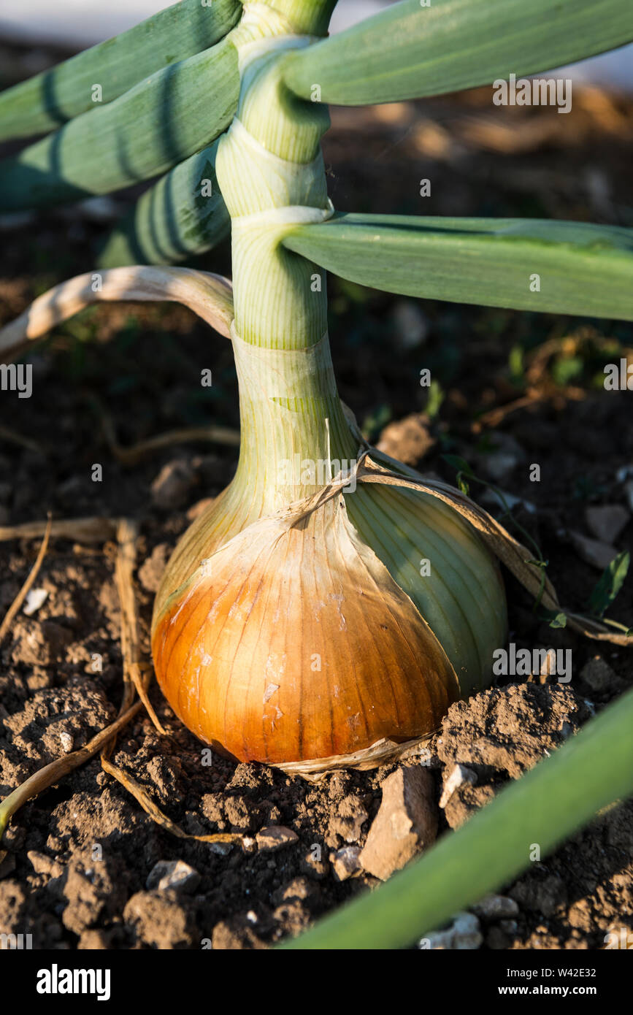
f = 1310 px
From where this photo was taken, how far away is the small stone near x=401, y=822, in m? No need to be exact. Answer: 0.32 m
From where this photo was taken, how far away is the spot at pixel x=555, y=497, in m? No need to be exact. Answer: 0.45 m
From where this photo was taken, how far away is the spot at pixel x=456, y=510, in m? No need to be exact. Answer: 0.35 m
